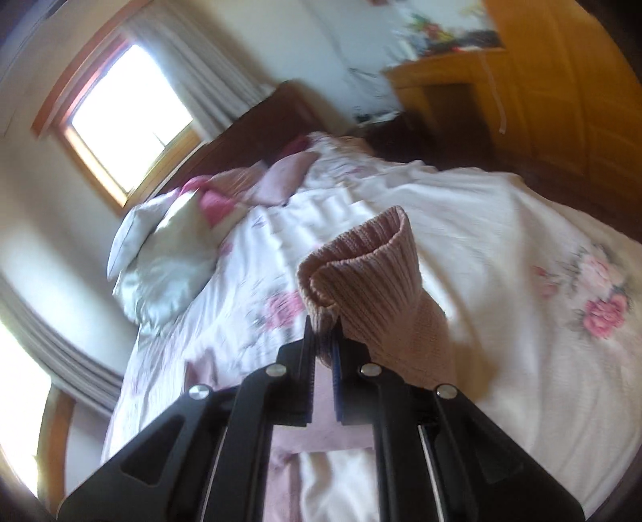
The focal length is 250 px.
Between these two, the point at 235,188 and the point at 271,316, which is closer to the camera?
the point at 271,316

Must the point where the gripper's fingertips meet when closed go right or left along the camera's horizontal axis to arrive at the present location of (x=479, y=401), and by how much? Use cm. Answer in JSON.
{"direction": "right", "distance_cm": 16.4}

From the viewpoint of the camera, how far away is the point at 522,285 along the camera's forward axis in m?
0.227

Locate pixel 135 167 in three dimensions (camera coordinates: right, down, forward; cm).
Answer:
(-155.5, -79.2, 149.4)

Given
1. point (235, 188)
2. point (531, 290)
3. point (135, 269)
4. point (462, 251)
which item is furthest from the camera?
point (235, 188)

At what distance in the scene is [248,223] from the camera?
3.206ft

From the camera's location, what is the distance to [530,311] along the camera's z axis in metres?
0.203

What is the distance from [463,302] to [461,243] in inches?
3.90

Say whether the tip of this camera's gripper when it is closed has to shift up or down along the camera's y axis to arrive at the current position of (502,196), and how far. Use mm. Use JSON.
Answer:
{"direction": "up", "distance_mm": 146}

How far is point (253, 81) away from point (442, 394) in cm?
183.4

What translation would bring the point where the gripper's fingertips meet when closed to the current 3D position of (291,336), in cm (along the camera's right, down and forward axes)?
(-5.4, 9.0, 27.7)

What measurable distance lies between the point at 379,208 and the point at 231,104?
146.5 centimetres

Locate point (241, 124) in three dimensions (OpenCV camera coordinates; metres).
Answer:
(-0.554, -0.941, 1.422)

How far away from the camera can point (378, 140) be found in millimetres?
1443

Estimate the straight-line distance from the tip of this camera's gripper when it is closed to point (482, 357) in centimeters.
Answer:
20.8

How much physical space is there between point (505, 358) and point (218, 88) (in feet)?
6.126

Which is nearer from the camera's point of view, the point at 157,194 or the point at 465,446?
the point at 465,446

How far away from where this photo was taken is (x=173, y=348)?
0.688m

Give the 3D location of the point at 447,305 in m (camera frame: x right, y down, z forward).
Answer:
(0.158, 0.054, 0.280)

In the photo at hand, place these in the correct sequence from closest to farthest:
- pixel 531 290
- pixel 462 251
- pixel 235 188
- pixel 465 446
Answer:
1. pixel 465 446
2. pixel 531 290
3. pixel 462 251
4. pixel 235 188

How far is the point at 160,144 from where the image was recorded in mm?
1472

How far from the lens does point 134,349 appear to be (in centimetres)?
98.5

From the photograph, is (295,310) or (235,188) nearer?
(295,310)

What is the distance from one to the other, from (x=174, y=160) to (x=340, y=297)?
1971 mm

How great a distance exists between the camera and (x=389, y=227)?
14.5cm

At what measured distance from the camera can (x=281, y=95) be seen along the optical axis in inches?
54.91

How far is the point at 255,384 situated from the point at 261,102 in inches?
69.80
